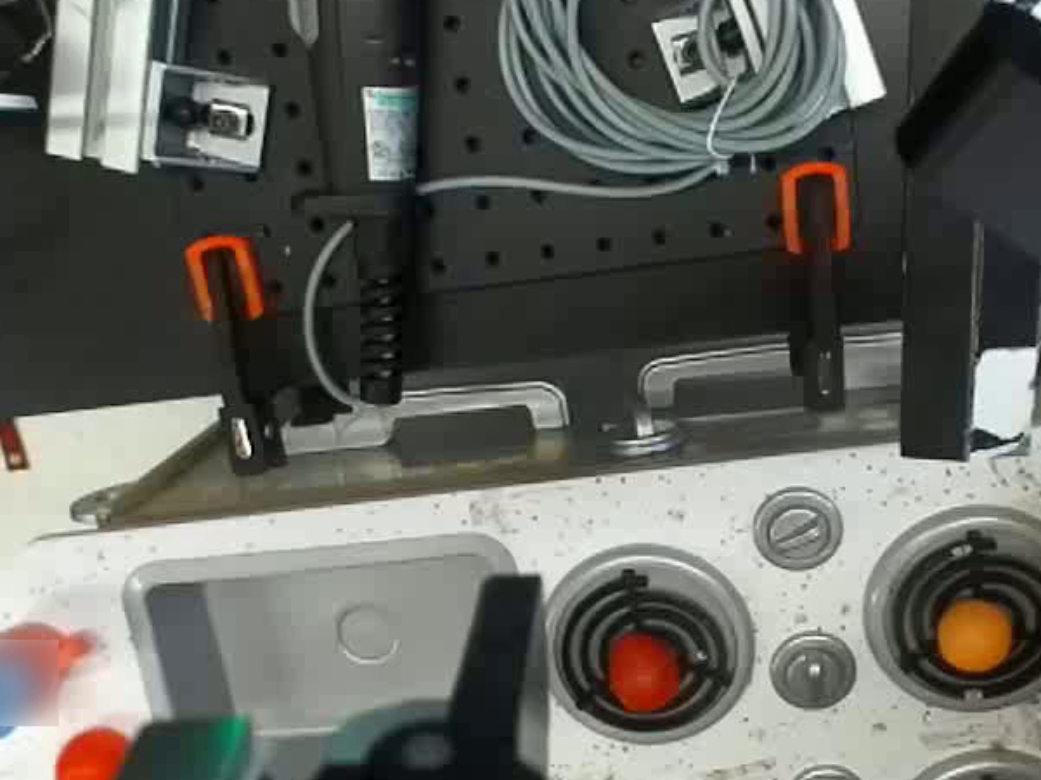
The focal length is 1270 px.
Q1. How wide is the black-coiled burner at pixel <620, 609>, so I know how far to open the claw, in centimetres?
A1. 10.6

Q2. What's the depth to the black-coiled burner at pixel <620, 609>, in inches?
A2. 30.2

